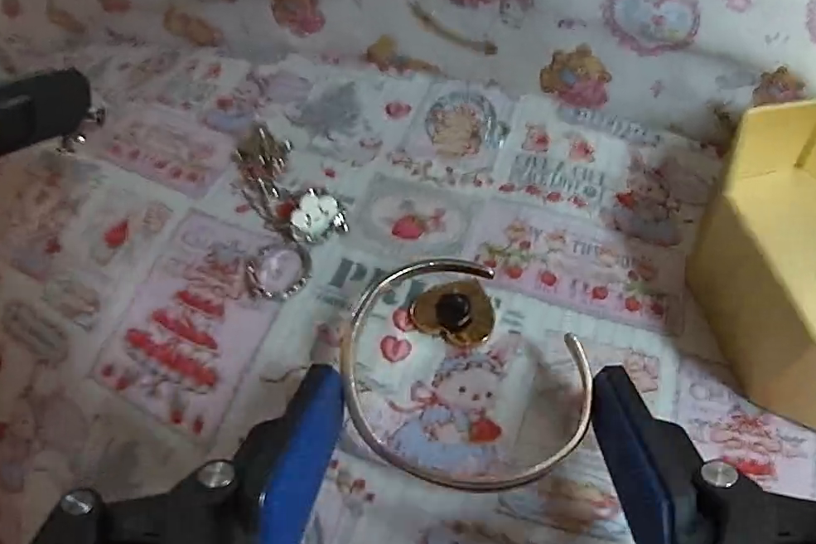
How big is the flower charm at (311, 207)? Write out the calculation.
Physical size ≈ 1.7 cm
Endpoints: (306, 189), (322, 239)
Apparent size = √((322 - 306)² + (239 - 189)²) = 52 px
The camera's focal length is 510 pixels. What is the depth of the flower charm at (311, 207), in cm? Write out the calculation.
Depth = focal length · physical size / apparent size = 510 · 1.7 / 52 = 16.7 cm
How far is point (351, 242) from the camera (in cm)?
16.4
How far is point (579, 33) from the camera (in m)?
0.18
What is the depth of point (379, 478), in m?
0.12
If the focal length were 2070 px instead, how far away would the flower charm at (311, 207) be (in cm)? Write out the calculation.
Depth = focal length · physical size / apparent size = 2070 · 1.7 / 52 = 67.7 cm
